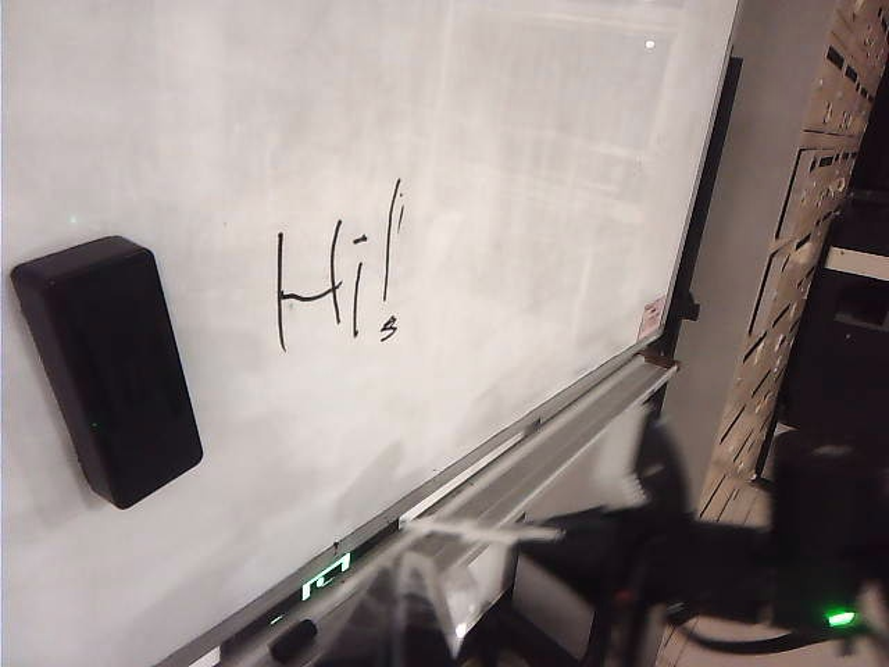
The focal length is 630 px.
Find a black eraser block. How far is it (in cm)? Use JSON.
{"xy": [93, 306], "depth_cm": 26.5}
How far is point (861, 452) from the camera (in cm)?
34.3
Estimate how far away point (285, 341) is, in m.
0.397
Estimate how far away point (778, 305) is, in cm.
127.4
